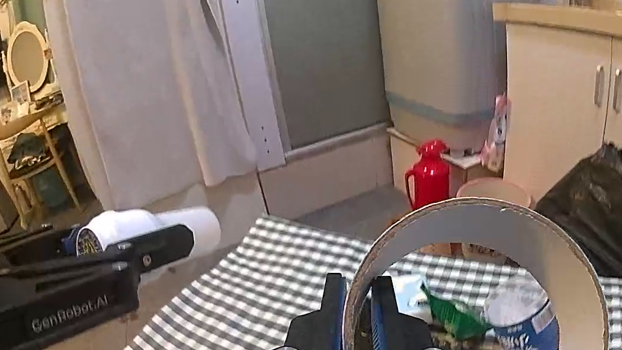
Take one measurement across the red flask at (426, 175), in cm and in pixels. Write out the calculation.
True size ≈ 14.3 cm
Endpoints: (405, 175), (449, 175)
Apparent size = 449 − 405 = 44 px
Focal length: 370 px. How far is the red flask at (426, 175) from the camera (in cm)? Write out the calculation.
Depth = focal length × true size / apparent size = 370 × 14.3 / 44 = 120.2 cm
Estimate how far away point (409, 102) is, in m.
1.310
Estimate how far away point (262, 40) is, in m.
1.199
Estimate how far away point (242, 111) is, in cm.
126.1
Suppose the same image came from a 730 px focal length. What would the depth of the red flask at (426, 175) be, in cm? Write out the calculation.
Depth = focal length × true size / apparent size = 730 × 14.3 / 44 = 237.2 cm
